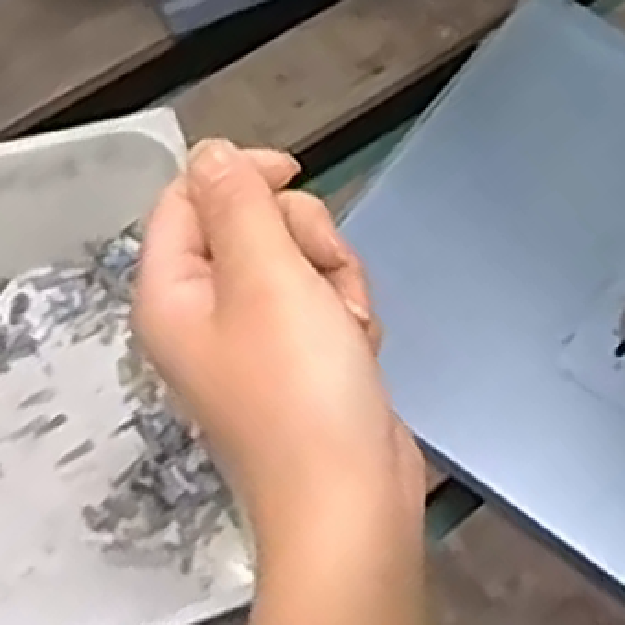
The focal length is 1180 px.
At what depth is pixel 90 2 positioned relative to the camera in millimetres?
832

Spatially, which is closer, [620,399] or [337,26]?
[620,399]

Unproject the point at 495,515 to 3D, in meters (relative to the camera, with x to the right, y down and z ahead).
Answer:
(0.107, 0.117, 0.703)

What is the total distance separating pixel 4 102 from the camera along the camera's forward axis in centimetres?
83.6

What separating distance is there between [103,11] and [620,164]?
0.380m

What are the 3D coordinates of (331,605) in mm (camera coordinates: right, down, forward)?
(6, 77, 328)

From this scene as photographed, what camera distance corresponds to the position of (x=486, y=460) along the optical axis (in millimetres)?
753

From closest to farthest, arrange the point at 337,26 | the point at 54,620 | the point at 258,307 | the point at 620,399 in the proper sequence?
1. the point at 258,307
2. the point at 54,620
3. the point at 620,399
4. the point at 337,26

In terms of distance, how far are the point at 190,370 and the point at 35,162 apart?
0.371 metres

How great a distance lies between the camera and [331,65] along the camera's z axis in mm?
813

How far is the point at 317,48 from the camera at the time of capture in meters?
0.814

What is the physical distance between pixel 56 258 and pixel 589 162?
35.5 centimetres

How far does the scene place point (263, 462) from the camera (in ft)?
1.136

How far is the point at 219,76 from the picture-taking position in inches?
31.80

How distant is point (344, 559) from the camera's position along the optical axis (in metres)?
0.332

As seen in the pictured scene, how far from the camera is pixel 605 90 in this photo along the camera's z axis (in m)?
0.792

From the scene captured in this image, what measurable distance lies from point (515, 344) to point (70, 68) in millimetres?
371

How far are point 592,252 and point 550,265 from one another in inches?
1.15

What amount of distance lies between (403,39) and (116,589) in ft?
1.333

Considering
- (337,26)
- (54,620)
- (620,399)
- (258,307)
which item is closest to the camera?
(258,307)

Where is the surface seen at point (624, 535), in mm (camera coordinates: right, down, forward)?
(187, 132, 719)

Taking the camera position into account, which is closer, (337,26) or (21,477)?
(21,477)
